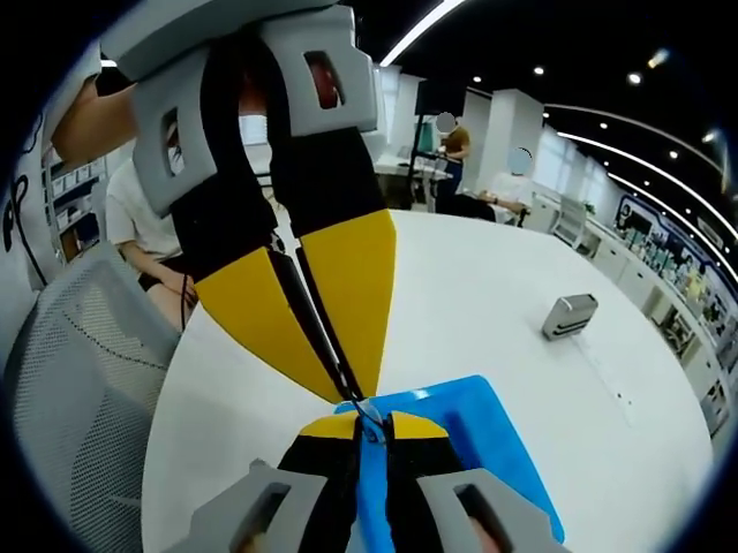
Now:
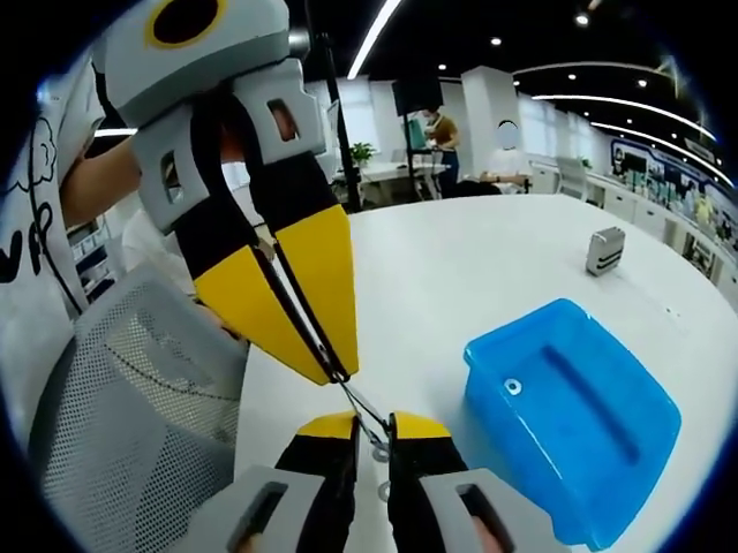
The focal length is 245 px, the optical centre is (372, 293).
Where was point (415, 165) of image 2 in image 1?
[417, 166]
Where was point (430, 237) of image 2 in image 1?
hidden
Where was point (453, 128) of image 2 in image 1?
[467, 140]
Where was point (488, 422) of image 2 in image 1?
hidden
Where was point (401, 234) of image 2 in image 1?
hidden
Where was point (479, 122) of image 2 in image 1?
[495, 141]
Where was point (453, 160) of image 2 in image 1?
[457, 171]
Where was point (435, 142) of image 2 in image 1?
[444, 149]
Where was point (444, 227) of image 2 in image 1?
[410, 245]
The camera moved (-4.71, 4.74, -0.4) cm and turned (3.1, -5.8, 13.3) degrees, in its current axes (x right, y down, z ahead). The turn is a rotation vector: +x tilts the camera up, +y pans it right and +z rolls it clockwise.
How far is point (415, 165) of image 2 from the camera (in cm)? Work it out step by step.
Match in image 1: (417, 166)
Lens distortion: too large to triangulate
Estimated depth ≈ 194.0 cm
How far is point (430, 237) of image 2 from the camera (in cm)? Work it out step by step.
Match in image 1: hidden, so can't triangulate
Estimated depth ≈ 45.1 cm
